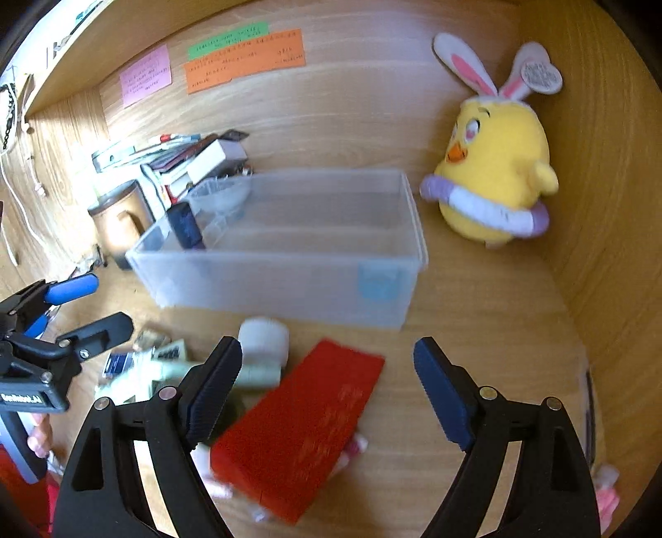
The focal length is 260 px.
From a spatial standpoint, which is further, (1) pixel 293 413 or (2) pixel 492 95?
(2) pixel 492 95

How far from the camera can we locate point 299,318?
0.701 ft

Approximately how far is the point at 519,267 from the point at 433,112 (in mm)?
237

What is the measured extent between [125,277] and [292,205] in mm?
269

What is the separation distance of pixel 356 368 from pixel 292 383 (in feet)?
0.152

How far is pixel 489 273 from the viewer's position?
0.233 m

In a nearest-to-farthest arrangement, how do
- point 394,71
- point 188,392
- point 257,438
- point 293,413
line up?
point 188,392 → point 257,438 → point 293,413 → point 394,71

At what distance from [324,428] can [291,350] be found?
8.4 centimetres

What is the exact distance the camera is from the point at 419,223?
0.179m

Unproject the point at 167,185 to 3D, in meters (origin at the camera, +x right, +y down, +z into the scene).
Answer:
(-0.241, -0.135, 0.316)

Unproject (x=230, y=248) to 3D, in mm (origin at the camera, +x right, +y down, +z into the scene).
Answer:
(-122, -33, 306)

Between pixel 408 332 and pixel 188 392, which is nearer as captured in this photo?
pixel 188 392

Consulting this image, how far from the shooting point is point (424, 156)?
0.334 m

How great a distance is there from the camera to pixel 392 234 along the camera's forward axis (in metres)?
0.297

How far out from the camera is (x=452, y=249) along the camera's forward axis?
0.267 metres

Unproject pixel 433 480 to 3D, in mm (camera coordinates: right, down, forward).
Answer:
(65, 126, 108)

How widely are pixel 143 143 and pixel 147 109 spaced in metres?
0.077

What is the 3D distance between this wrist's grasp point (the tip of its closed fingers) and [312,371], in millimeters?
45

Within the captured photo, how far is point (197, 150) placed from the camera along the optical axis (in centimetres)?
30.4

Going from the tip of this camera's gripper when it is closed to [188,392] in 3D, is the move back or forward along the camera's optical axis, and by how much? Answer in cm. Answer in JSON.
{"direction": "back", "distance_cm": 6.1}

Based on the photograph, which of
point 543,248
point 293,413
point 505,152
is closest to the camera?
point 293,413

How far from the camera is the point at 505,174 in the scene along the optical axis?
18.4 centimetres

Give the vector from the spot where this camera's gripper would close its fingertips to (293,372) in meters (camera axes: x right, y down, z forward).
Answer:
(-0.023, 0.028, 0.029)

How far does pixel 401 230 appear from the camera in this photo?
0.249 m

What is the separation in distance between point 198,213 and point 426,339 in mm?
305

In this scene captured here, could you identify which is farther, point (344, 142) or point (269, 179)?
point (344, 142)

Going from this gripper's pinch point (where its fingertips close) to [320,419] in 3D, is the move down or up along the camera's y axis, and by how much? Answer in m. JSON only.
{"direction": "down", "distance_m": 0.043}
